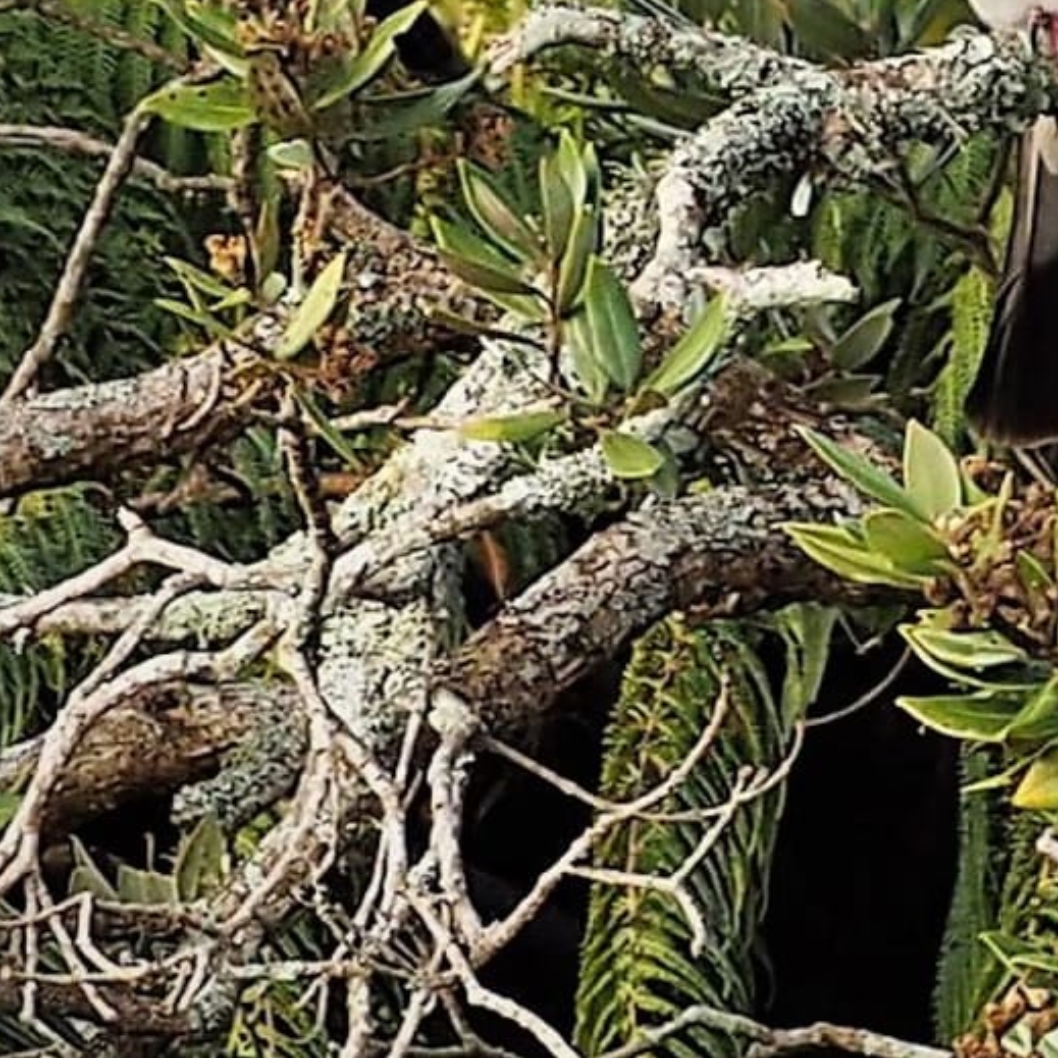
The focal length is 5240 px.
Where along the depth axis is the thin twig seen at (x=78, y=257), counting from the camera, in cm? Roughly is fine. 215 centimetres
